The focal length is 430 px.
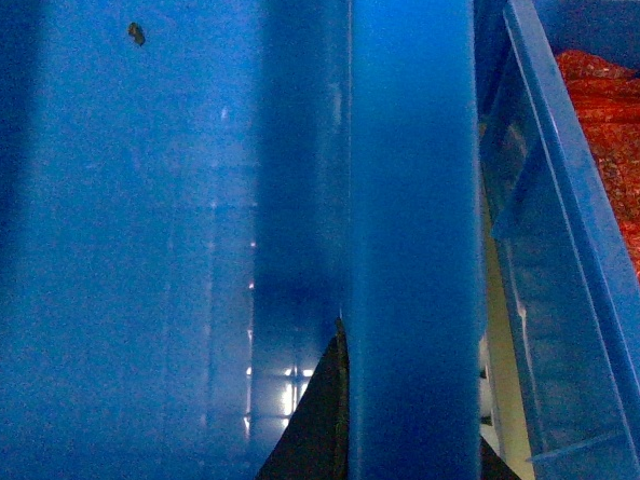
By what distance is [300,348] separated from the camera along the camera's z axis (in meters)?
0.209

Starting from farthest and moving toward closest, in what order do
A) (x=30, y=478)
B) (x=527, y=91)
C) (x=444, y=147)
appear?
1. (x=527, y=91)
2. (x=30, y=478)
3. (x=444, y=147)

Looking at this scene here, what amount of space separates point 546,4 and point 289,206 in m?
0.303

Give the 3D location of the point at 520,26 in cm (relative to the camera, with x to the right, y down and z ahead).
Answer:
(15.3, -16.3, 32.8)

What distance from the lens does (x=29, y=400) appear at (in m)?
0.209

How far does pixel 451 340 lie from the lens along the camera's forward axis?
6.0 centimetres

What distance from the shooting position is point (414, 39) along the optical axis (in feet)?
0.211

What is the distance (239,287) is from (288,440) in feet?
0.501

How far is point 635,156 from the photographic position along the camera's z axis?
34.0 cm

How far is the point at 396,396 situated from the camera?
6.1 cm

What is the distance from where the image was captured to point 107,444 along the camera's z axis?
0.661 feet

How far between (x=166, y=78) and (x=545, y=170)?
0.783ft

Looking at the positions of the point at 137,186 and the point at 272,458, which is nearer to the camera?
the point at 272,458

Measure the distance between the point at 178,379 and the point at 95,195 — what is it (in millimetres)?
108

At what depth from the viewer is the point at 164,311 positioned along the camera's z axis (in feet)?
0.701

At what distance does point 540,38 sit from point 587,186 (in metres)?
0.146

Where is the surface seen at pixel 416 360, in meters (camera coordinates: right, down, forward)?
(0.013, 0.017, 0.060)

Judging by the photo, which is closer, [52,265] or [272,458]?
[272,458]

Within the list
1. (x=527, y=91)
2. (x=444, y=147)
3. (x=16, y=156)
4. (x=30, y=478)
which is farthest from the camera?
(x=527, y=91)

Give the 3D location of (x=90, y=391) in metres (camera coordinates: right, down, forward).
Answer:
(-0.111, 0.073, 0.207)

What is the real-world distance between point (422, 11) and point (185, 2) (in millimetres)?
230

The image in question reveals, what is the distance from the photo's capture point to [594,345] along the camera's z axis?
0.205m

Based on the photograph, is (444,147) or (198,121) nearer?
(444,147)
